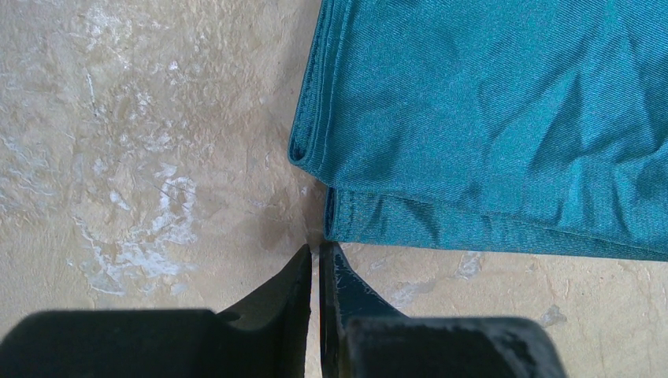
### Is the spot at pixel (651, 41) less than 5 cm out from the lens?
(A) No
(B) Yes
A

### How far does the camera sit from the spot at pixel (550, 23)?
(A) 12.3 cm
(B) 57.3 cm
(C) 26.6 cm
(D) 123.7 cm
A

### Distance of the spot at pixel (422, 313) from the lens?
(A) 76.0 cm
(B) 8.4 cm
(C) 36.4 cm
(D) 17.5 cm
D

